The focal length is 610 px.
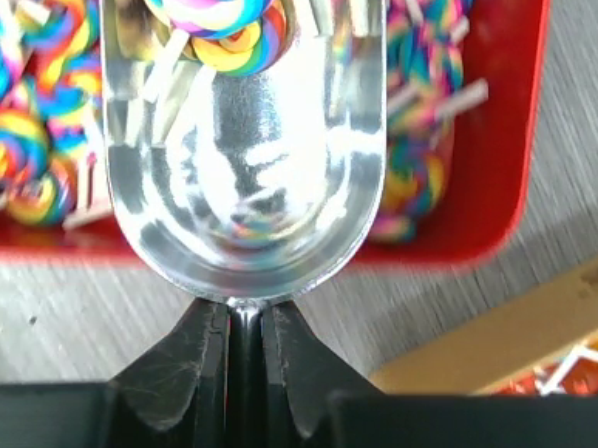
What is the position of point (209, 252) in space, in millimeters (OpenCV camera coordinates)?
(-19, 6, 124)

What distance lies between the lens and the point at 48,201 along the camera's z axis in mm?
194

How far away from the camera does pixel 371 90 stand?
12.8 cm

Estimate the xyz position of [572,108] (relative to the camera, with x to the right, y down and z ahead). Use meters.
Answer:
(0.099, -0.042, 0.225)

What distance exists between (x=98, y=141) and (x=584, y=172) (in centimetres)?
17.4

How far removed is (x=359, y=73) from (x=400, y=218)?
0.273 feet

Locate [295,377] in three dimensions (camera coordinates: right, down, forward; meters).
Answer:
(-0.001, 0.023, 0.089)

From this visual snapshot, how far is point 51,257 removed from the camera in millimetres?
166

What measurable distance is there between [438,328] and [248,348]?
0.133 m

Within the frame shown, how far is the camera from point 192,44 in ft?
0.399

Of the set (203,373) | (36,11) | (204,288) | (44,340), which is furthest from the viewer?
(44,340)

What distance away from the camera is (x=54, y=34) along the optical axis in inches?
7.24

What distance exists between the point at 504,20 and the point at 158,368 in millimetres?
146

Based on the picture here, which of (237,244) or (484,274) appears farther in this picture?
(484,274)

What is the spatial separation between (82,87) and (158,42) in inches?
3.04

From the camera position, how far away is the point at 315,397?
8.0cm

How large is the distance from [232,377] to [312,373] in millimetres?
24

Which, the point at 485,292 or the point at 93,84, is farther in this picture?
the point at 485,292

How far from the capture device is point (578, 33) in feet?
0.730

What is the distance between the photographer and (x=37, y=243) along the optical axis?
0.175 m

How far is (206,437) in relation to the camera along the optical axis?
7.5 cm

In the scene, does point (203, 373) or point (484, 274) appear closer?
point (203, 373)

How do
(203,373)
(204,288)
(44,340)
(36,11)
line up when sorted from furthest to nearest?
(44,340), (36,11), (204,288), (203,373)
